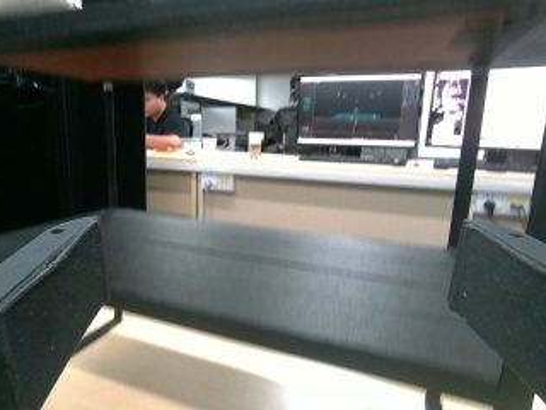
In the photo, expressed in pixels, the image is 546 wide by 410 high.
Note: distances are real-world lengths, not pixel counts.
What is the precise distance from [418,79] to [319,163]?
62.4 cm

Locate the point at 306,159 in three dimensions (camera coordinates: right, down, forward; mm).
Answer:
(138, -192, 1600)

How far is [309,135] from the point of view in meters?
1.89

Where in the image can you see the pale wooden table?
[162,376]

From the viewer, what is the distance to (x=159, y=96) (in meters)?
2.19

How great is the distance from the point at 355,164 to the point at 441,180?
0.33 metres

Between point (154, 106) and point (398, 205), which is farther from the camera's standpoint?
point (154, 106)

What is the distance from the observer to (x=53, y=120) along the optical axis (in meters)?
1.26

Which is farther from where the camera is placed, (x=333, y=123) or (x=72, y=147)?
(x=333, y=123)

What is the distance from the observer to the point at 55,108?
1.24m

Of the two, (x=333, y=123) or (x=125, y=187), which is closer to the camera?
(x=125, y=187)

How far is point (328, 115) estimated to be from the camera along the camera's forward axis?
1.85m

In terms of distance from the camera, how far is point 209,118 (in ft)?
15.84

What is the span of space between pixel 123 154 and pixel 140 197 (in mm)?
164

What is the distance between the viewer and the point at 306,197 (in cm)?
144.4

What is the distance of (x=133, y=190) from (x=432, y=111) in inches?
51.81

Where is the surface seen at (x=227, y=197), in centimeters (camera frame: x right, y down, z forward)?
(-19.2, -3.2, 155.1)

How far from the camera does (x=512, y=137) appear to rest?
5.346 feet
